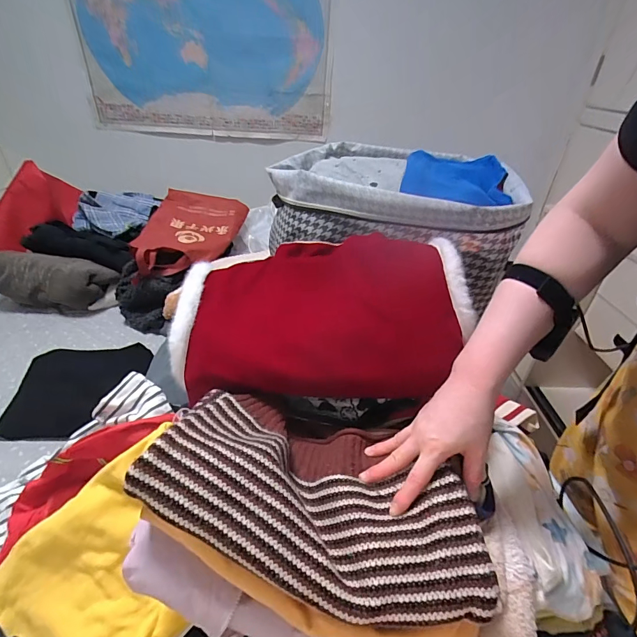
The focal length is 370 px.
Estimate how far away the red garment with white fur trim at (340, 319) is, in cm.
51.7
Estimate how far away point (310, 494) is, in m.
0.34
